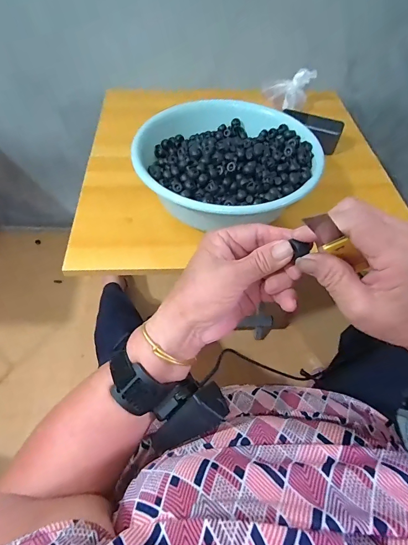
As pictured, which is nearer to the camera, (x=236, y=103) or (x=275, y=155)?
(x=275, y=155)

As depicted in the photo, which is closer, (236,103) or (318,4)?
(236,103)

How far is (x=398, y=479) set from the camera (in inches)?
8.00

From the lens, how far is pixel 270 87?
75.3 centimetres

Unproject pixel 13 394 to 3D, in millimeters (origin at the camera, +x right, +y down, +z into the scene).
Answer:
(-506, 322, 817)

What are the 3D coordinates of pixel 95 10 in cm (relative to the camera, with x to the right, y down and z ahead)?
(-23.8, -56.9, 72.4)

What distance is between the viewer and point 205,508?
178 millimetres

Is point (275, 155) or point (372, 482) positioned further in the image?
point (275, 155)

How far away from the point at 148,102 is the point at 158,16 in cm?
25.4

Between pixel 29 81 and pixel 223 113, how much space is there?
50.5cm

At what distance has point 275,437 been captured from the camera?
0.250 m

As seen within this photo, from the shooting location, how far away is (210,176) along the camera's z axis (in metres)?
0.466

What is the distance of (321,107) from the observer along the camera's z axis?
2.454 feet

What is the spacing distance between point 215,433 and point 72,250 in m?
0.358

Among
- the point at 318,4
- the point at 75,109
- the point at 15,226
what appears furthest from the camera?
the point at 15,226

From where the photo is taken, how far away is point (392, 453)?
23.0 centimetres

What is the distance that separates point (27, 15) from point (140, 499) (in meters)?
0.904

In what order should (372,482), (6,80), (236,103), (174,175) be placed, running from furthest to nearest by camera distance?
(6,80)
(236,103)
(174,175)
(372,482)

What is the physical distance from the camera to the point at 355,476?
205mm

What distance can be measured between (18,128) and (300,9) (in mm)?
710

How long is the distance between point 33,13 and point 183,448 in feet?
2.899

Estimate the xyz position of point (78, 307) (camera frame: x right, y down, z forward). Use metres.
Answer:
(-0.396, 0.113, 0.995)

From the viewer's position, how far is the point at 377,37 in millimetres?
736
